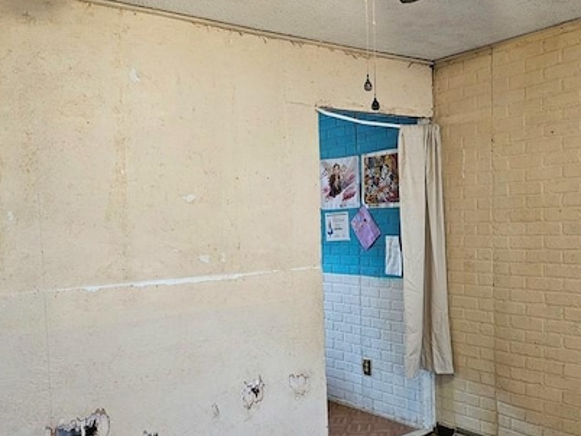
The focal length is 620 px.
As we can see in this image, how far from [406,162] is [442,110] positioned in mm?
444

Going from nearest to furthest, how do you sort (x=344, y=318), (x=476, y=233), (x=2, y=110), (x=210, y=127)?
(x=2, y=110), (x=210, y=127), (x=476, y=233), (x=344, y=318)

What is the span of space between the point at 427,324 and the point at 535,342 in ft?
2.38

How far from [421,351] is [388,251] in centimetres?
78

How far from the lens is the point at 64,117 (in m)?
2.76

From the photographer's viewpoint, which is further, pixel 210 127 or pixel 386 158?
pixel 386 158

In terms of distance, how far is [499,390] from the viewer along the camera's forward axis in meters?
3.61

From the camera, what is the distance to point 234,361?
3147mm

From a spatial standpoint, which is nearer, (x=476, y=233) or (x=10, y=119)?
(x=10, y=119)

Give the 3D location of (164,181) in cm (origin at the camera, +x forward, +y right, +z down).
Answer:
(299, -59, -17)

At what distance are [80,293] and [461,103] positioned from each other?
97.4 inches

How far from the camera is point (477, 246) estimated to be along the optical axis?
147 inches

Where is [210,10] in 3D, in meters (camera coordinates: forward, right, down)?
(3.01, -0.37, -0.96)

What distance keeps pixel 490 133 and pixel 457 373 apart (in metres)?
1.54

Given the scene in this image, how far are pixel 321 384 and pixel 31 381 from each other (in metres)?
1.51

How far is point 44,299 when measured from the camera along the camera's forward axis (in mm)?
2676

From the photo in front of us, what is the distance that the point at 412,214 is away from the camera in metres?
3.84

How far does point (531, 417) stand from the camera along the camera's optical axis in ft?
11.2

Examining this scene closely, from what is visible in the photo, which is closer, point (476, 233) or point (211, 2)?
point (211, 2)

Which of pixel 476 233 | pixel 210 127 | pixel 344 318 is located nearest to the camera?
pixel 210 127

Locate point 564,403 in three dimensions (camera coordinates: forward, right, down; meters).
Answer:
(3.24, 1.52, 1.03)

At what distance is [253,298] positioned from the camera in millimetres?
3220

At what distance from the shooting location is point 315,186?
11.4 ft
